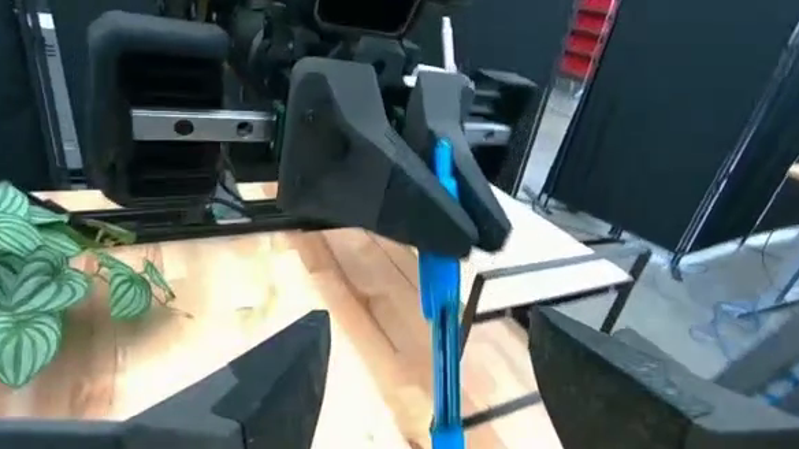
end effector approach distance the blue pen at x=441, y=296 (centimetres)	2.6
